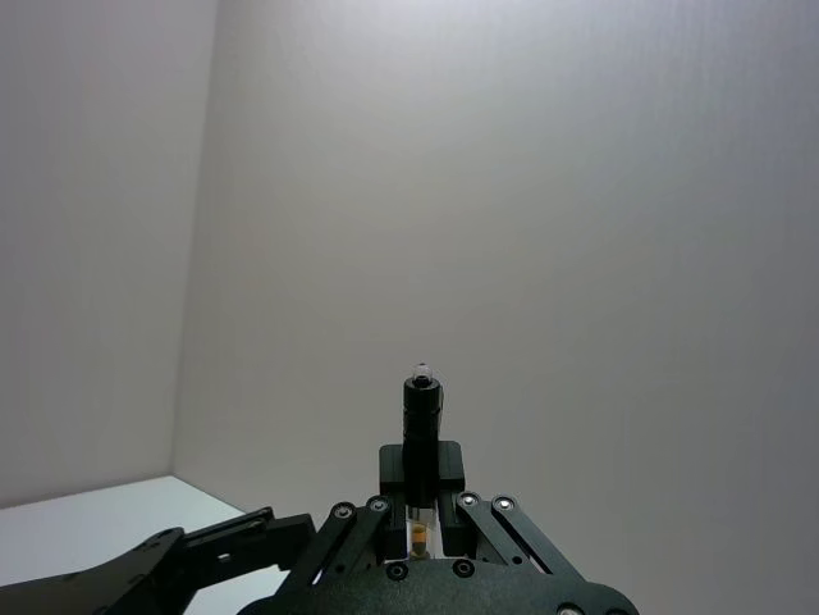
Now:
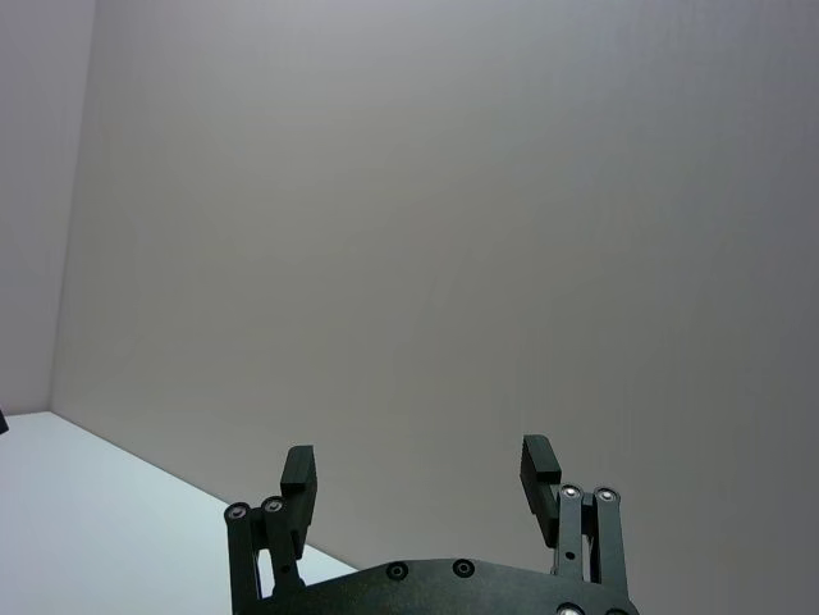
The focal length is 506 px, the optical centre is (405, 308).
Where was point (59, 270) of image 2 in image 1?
[178, 352]
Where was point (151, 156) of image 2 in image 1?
[259, 252]
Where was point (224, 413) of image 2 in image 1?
[336, 481]
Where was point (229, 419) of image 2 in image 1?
[341, 487]
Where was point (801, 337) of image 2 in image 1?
out of view
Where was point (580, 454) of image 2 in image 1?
[680, 521]
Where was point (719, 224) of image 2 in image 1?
[797, 313]
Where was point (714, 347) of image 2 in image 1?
[804, 424]
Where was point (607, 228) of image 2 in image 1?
[688, 316]
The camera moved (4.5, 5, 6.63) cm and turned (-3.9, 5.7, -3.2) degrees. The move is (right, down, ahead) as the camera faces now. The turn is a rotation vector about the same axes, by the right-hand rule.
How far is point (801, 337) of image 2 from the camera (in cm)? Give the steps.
Match in image 1: out of view, so can't triangulate
Estimated depth: about 32.1 cm
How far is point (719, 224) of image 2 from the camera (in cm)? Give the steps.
Match in image 1: (797, 313)
Lens distortion: small
With the camera's turn undone = (797, 313) rotated by (3.9, -5.7, 3.2) degrees = (722, 298)
Parallax in y = 298 - 224 = 74 px
Pixels from centre = 298 - 308 = -10 px
Depth = (focal length * move down - pixels from centre * move ahead) / parallax = (506 * 5 - (-10) * 6.63) / 74 = (2530 - (-66.3)) / 74 = 2596.3 / 74 = 35.1 cm
